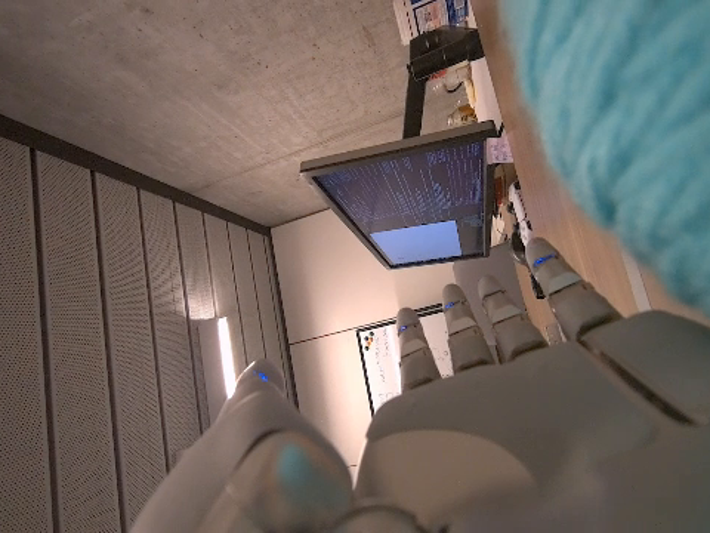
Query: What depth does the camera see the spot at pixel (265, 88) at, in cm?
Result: About 140.5 cm.
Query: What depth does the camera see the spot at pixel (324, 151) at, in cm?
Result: About 188.6 cm.
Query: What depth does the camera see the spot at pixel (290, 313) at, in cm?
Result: About 257.4 cm.
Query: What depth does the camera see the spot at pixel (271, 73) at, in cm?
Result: About 134.6 cm.
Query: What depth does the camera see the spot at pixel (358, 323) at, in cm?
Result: About 236.5 cm.
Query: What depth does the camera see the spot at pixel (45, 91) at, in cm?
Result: About 127.1 cm.
